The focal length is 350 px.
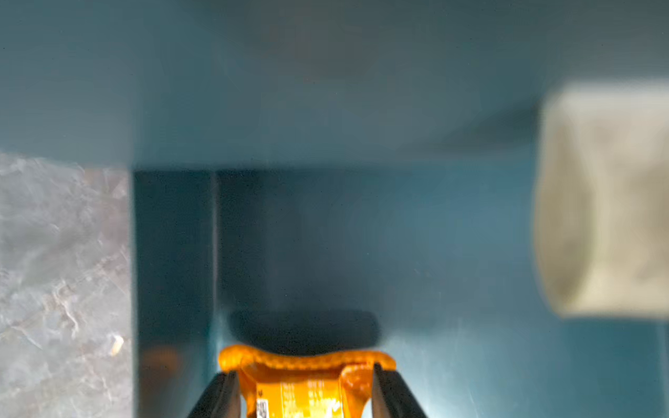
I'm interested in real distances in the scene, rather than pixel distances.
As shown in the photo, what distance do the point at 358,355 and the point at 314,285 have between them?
3.1cm

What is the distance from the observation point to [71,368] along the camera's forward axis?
0.496 ft

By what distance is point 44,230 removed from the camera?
0.154 metres

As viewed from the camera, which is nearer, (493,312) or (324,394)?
(324,394)

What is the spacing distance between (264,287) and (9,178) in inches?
5.38

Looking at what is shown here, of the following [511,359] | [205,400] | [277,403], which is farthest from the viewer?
[511,359]

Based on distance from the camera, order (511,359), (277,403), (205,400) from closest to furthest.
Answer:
1. (205,400)
2. (277,403)
3. (511,359)

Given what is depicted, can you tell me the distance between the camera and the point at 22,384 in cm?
15.1

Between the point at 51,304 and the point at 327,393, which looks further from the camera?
the point at 51,304

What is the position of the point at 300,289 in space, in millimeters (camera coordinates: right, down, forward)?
(-15, 32, 150)

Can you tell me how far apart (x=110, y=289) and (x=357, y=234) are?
0.378ft

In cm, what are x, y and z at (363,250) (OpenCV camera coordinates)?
(1.1, 1.6, 15.0)

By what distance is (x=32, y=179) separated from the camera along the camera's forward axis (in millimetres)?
156

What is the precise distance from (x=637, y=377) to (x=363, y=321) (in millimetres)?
103

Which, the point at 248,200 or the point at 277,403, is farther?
the point at 248,200

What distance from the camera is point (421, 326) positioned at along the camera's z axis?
0.489 ft

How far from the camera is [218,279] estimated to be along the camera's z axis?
150 millimetres

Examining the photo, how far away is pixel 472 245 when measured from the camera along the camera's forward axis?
0.492 feet

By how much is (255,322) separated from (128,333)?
6.0cm

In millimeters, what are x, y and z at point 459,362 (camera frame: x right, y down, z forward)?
(49, 57, 149)

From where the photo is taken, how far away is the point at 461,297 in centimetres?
14.9

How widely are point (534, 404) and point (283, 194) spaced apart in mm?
126

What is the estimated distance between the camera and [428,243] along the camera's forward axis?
0.492 feet
